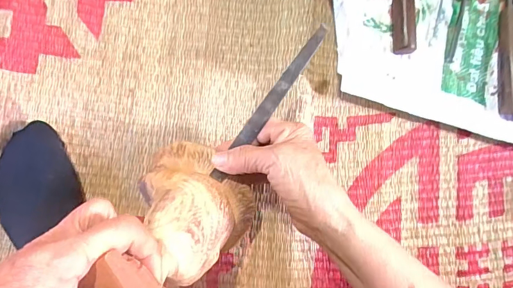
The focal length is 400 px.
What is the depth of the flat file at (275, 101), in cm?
34.6
